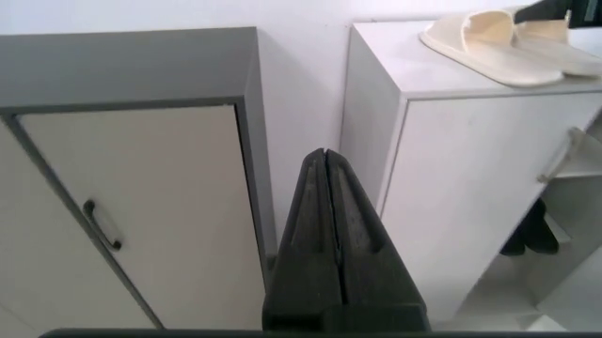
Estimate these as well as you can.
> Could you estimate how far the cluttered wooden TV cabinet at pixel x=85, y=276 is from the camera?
No cluttered wooden TV cabinet in this image.
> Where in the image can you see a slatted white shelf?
No slatted white shelf visible.
